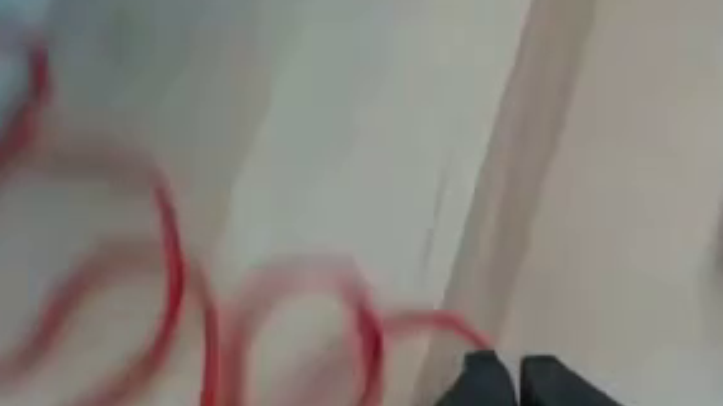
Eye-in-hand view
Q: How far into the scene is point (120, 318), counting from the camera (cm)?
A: 15.4cm
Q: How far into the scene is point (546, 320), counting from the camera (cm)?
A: 14.1cm
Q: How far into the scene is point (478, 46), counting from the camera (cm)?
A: 16.3cm
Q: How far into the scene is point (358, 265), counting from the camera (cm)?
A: 15.0cm
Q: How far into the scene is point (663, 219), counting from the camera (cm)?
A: 14.4cm
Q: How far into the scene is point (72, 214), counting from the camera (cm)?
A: 16.3cm
